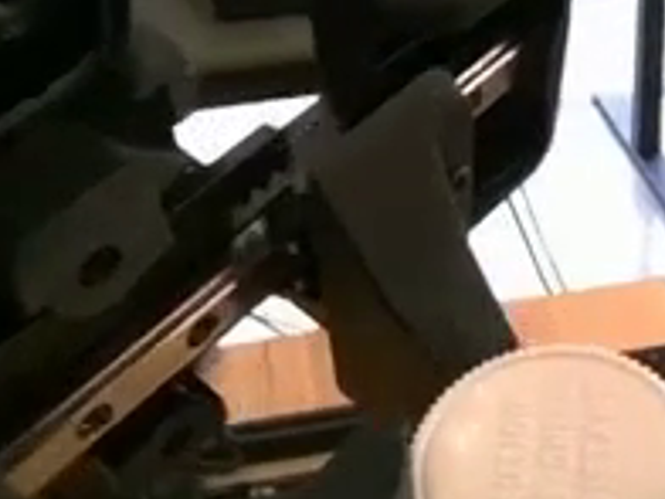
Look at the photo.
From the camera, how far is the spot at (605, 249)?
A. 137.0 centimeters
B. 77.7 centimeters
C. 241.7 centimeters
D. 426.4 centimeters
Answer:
C. 241.7 centimeters
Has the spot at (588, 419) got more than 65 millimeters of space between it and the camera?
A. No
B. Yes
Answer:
B. Yes
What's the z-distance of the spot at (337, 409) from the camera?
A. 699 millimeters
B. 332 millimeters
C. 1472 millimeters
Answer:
A. 699 millimeters
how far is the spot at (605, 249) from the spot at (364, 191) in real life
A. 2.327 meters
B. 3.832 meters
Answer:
A. 2.327 meters
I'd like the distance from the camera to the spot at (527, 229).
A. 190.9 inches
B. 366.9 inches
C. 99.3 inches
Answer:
C. 99.3 inches
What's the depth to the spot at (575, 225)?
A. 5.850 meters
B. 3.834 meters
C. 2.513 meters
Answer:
C. 2.513 meters
